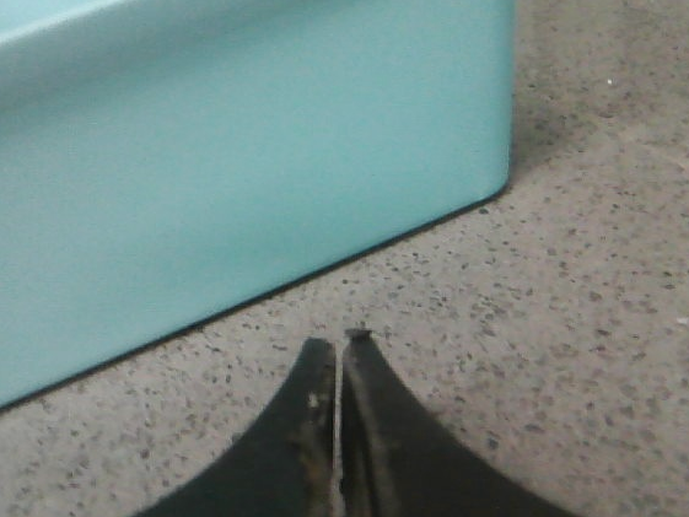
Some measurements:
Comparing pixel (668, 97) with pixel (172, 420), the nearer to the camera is pixel (172, 420).
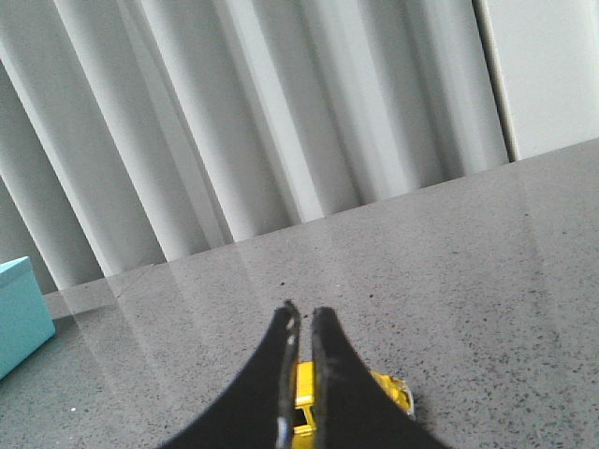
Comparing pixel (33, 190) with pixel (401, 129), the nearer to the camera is pixel (401, 129).
